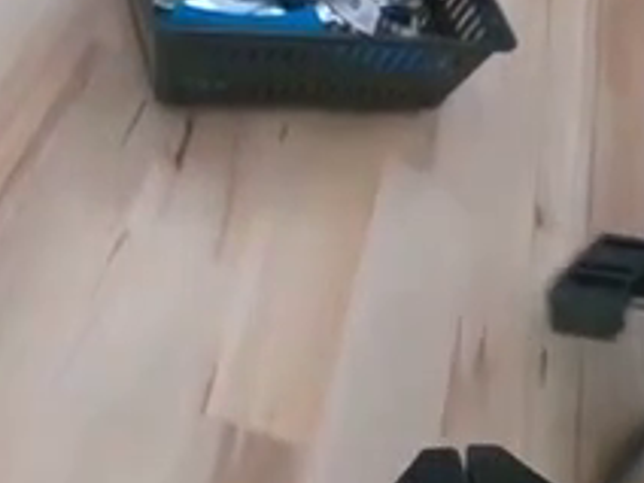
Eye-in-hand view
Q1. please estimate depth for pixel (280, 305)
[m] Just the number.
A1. 0.363

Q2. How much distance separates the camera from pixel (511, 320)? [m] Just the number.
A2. 0.393

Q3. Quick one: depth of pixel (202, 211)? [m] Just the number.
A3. 0.379

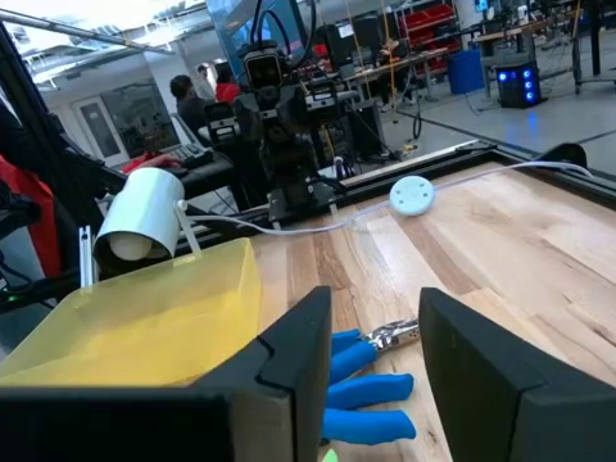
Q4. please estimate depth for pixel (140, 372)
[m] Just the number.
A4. 0.425

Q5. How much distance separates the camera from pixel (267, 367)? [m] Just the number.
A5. 0.065

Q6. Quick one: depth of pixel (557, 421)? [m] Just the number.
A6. 0.048

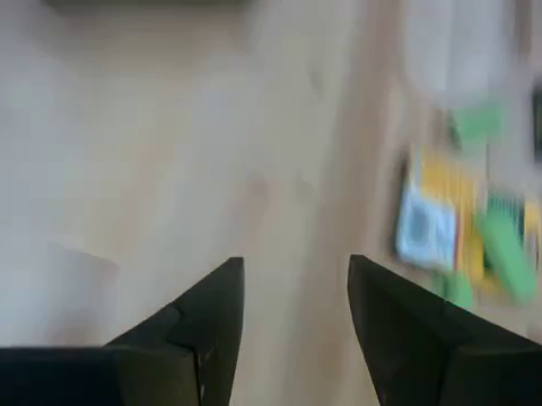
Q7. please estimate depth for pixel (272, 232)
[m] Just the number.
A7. 0.209

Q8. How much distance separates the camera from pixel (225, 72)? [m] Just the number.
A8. 0.225

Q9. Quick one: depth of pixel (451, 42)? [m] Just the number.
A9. 0.297

